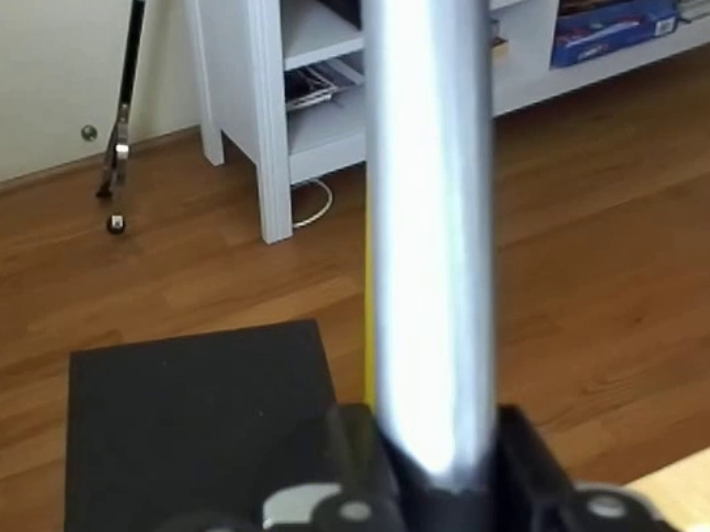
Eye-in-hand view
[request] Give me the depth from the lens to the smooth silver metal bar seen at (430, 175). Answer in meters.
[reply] 0.149 meters
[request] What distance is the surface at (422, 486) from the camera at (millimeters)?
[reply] 149 millimeters
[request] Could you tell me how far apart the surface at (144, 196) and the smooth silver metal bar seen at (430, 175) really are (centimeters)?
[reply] 175.8 centimeters
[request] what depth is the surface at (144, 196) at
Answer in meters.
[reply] 1.851 meters
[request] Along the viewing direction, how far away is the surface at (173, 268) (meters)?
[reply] 1.675 meters
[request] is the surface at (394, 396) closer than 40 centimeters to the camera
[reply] Yep
